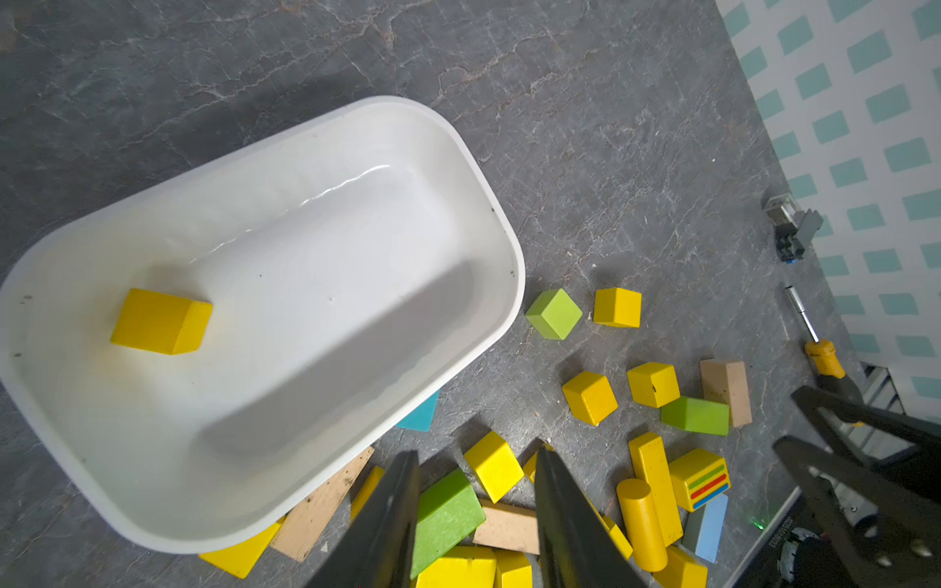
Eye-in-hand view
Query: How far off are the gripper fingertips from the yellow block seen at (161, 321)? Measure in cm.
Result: The fingertips are 19.9 cm from the yellow block seen at (161, 321).
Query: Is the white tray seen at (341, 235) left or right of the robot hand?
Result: Hmm, left.
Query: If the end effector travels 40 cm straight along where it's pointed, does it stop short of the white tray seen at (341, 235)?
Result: No.
